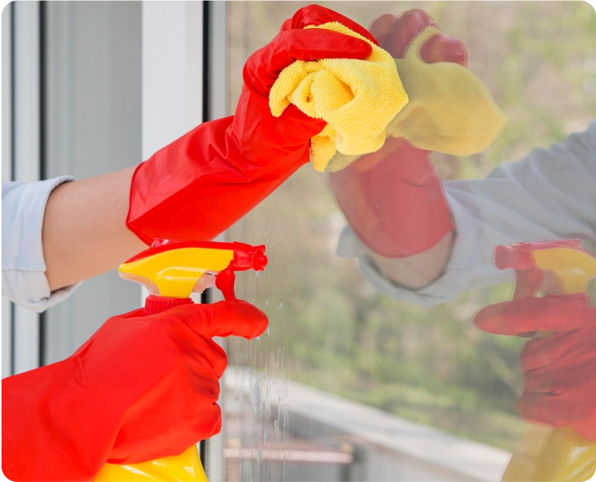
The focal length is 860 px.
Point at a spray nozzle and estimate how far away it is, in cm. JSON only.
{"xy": [191, 266], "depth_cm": 63.9}
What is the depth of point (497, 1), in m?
0.626
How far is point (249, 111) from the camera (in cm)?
70.8
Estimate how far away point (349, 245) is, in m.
0.782
